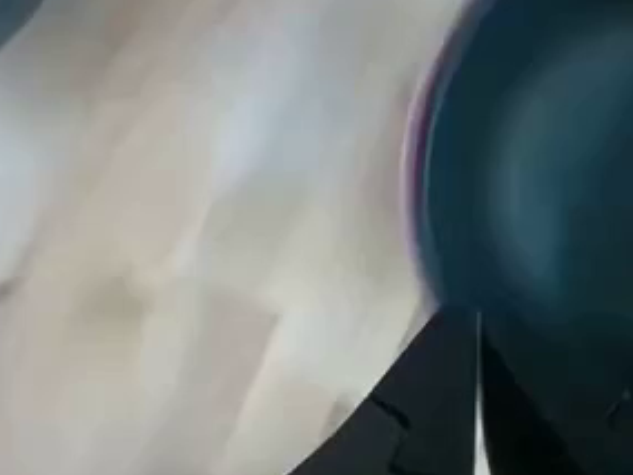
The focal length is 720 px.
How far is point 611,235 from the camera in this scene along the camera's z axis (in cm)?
19.8

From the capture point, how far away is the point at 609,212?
0.649 ft

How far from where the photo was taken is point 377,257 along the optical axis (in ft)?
0.86

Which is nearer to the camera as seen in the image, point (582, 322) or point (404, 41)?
point (582, 322)

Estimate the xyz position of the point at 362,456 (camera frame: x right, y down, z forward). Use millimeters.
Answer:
(4, 19, 63)

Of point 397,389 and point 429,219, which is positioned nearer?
point 397,389

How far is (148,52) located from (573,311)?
6.46 inches

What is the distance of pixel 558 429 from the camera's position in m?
0.07

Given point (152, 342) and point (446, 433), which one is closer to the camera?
point (446, 433)

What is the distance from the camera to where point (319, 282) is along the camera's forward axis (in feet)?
0.86

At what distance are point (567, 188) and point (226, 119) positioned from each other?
12.1cm

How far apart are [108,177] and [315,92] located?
7.7 centimetres

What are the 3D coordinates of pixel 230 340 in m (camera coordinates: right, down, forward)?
(-0.030, 0.036, 0.268)

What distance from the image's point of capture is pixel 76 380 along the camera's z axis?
0.27 m

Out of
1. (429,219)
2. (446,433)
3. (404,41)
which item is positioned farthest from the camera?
(404,41)

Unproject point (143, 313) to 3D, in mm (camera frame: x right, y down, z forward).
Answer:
(-59, 26, 267)

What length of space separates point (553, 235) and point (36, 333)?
181 millimetres

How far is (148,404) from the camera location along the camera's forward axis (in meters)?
0.27

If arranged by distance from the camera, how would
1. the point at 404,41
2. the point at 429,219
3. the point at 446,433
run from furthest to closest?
the point at 404,41
the point at 429,219
the point at 446,433

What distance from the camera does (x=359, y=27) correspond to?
0.25 metres

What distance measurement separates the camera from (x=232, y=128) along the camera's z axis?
0.843ft

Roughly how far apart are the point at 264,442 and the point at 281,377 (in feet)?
0.08

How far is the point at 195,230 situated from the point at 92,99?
56 millimetres
